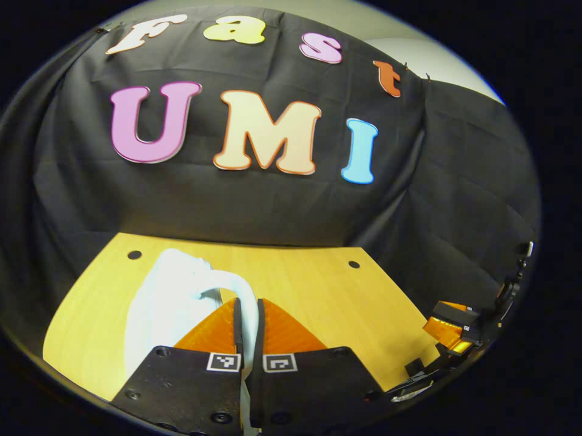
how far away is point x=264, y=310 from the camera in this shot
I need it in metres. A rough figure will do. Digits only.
0.11
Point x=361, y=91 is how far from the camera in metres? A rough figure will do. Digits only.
0.59
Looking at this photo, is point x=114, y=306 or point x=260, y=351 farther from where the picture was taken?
point x=114, y=306
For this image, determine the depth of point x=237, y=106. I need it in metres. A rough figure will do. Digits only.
0.47
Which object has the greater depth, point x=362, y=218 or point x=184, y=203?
point x=362, y=218
